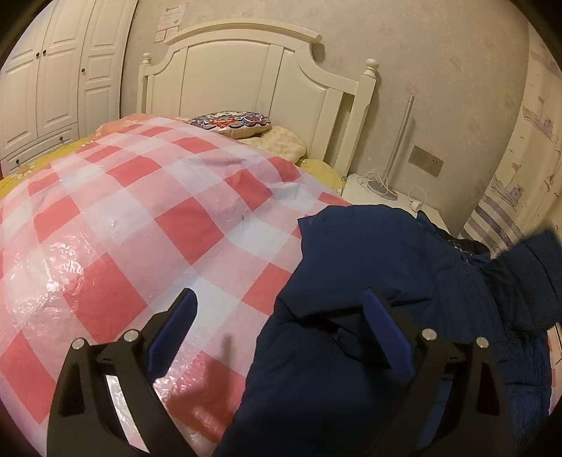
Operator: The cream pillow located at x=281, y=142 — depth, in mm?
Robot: Somewhere near 828 millimetres.
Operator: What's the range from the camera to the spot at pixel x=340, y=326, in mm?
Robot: About 135 millimetres from the camera.
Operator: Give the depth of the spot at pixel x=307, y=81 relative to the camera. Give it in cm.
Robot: Depth: 81.1 centimetres.
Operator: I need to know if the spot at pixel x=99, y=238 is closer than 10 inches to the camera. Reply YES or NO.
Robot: YES.
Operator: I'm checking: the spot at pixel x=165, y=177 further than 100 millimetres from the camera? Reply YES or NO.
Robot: YES.
